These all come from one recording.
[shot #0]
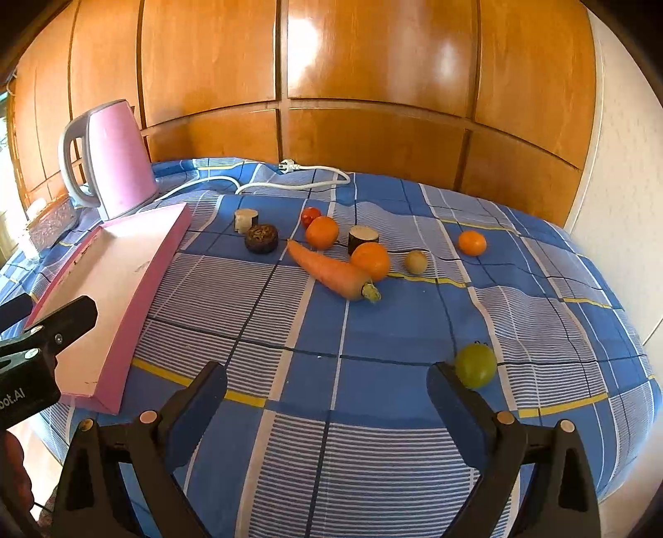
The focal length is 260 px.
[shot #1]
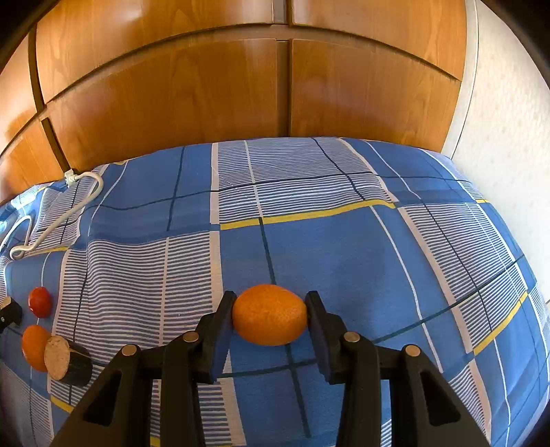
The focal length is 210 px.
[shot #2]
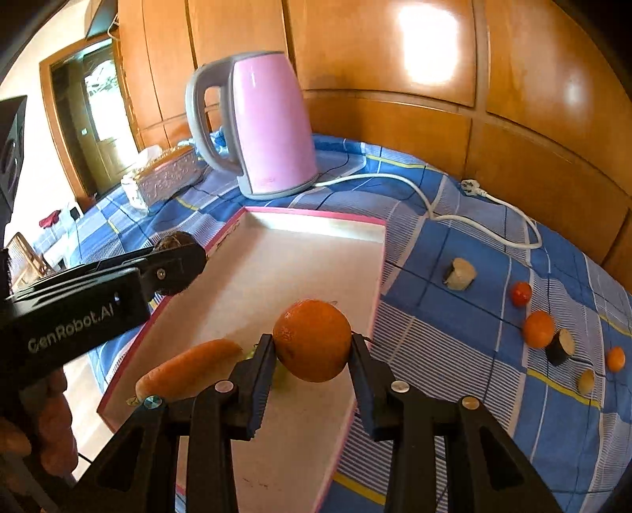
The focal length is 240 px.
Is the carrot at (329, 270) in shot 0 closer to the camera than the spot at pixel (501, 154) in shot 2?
Yes.
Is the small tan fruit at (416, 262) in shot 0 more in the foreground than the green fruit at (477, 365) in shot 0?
No.
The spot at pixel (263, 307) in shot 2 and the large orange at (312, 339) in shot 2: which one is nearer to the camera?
large orange at (312, 339) in shot 2
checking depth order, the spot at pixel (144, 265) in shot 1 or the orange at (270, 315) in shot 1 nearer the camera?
orange at (270, 315) in shot 1
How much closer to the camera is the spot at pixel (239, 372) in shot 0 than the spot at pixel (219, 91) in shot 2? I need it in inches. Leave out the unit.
3.5
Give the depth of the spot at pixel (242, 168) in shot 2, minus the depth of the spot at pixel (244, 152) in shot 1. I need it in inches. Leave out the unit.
4.1
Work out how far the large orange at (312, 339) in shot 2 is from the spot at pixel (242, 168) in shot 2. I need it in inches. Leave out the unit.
12.6
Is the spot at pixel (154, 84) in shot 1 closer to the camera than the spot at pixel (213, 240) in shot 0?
Yes.
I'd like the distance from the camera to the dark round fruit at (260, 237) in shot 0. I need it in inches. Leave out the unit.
10.6
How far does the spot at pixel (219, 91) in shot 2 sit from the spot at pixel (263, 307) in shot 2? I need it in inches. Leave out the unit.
12.1
